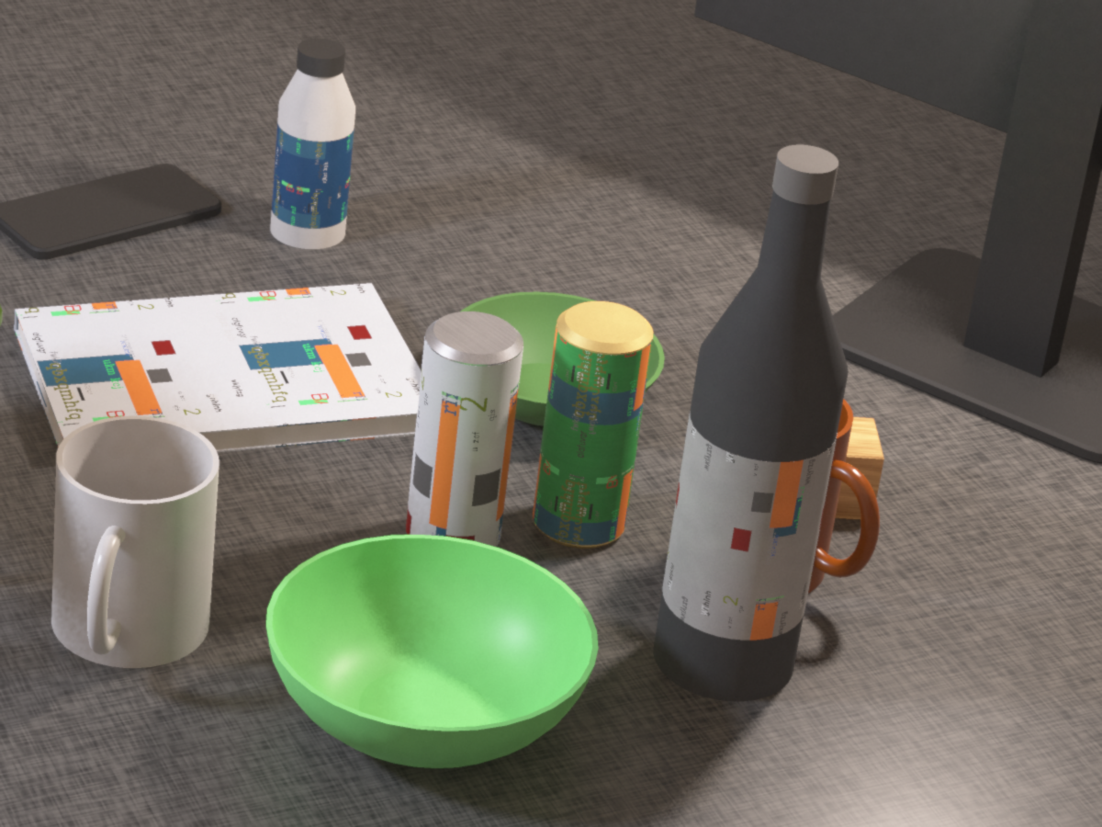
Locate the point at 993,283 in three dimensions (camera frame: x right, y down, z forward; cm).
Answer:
(27.5, -8.1, 194.0)

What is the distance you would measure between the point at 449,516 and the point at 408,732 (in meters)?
0.221

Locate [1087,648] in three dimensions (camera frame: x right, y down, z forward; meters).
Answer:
(0.296, 0.129, 1.717)

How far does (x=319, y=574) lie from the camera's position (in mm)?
1618

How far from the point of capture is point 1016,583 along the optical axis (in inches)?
69.49

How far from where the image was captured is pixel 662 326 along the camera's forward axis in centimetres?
197.0

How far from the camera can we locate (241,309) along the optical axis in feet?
6.241

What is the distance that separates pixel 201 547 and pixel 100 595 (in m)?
0.071

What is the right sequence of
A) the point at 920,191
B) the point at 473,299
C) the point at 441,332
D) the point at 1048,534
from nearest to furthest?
the point at 441,332, the point at 1048,534, the point at 473,299, the point at 920,191

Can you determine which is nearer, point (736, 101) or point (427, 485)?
point (427, 485)

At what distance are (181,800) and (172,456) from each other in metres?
0.200

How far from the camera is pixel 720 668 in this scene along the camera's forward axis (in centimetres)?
162.9

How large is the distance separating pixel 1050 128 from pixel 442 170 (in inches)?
17.64

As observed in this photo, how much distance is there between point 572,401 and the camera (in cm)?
169.6

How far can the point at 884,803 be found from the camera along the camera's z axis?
1.580 m

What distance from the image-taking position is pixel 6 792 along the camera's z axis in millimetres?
1513

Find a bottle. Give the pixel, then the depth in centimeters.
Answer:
(757,458), 156.1 centimeters

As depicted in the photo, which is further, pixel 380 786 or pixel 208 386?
pixel 208 386
